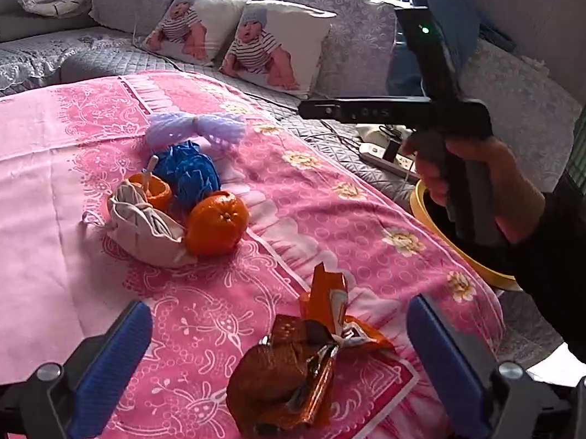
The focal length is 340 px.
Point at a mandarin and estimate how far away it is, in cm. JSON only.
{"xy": [218, 223], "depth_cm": 27.1}
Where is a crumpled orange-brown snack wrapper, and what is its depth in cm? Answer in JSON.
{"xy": [293, 366], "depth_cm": 16.2}
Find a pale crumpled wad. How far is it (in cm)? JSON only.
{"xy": [147, 229], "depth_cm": 23.9}
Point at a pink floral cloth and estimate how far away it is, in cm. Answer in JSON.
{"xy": [4, 220], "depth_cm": 24.1}
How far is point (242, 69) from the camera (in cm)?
118.9
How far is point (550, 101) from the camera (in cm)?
93.4
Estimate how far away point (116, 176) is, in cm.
33.8
